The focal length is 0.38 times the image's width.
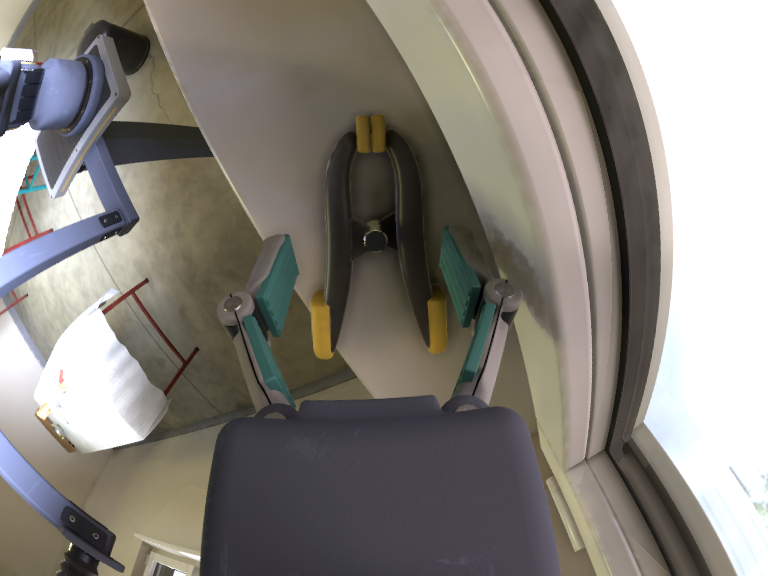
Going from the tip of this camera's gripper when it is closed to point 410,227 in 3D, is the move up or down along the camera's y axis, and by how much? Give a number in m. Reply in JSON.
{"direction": "up", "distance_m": 0.019}

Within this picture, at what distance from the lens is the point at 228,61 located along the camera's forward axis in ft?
0.412

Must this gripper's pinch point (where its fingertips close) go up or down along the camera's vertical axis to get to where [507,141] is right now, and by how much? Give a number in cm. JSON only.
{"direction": "up", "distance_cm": 2.8}

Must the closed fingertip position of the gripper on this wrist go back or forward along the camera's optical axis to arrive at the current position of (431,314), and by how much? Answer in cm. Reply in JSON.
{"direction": "forward", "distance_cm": 4.4}

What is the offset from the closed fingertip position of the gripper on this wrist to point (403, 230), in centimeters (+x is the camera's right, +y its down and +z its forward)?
(1.8, -1.8, 2.1)

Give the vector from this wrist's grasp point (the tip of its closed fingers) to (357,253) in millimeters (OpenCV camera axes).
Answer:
(-7, -6, 28)

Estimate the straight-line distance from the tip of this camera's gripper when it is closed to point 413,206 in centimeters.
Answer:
4.1

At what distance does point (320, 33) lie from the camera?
124 mm

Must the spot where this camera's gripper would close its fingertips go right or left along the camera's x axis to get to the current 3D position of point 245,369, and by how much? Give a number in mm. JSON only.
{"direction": "left", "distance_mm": 38}

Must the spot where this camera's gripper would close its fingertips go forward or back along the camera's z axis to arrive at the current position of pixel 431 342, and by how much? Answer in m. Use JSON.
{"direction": "forward", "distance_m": 0.054}

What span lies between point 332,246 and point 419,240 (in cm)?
4.8

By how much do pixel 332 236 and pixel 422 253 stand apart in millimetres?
51

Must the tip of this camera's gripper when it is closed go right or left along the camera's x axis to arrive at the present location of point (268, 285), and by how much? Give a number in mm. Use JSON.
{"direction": "left", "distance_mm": 37}

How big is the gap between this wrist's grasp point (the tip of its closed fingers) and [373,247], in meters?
0.024

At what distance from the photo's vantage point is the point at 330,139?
0.506 ft

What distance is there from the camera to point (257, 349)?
0.083m

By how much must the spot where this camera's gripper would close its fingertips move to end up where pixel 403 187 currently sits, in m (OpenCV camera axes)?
(0.018, -0.039, 0.011)

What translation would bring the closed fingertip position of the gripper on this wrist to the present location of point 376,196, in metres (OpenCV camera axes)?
(0.003, -0.042, 0.035)

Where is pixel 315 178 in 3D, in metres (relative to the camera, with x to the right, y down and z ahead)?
(-0.041, -0.066, 0.164)

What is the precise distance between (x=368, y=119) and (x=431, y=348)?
0.480 ft
